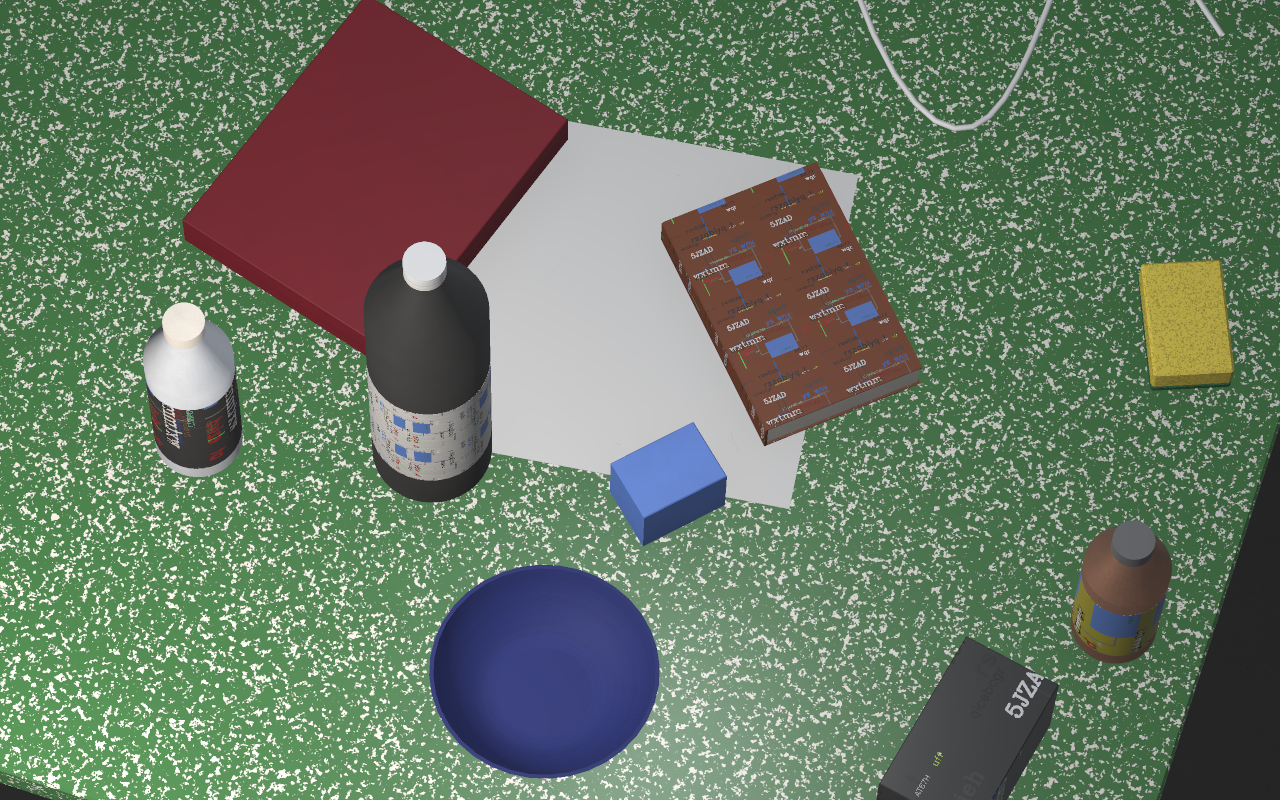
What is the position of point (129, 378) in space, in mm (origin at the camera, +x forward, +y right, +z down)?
(4165, -376, -16)

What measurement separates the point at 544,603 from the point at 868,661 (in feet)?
0.780

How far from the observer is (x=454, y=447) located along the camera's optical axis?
4.047 metres

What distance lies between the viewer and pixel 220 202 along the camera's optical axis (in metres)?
4.187

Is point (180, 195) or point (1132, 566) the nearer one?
point (1132, 566)

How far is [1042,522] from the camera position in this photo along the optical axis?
412.8 cm

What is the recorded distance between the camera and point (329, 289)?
4.159 meters

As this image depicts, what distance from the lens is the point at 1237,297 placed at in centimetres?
420.7

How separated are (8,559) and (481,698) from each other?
1.185 feet

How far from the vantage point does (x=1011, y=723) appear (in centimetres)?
397.6

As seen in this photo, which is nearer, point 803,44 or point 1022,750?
point 1022,750

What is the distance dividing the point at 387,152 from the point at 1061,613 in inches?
23.96

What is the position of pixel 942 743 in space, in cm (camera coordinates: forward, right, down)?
(396.9, 21.2, 24.1)

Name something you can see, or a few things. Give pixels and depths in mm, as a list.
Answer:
- bottle [193,393]: 4005 mm

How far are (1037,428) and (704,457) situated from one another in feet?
0.844

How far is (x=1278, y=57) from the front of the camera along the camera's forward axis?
14.083 feet

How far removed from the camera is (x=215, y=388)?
4.011m
